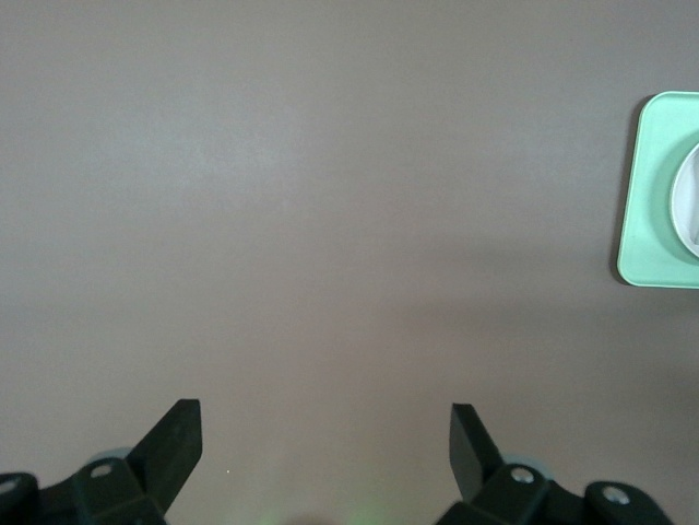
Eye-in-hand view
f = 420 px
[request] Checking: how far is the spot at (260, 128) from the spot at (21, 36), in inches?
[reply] 13.3 in.
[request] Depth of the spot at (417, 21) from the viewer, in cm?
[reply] 56.0 cm.
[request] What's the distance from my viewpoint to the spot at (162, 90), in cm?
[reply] 57.6 cm.
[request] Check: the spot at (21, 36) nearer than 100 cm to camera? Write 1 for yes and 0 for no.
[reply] 1
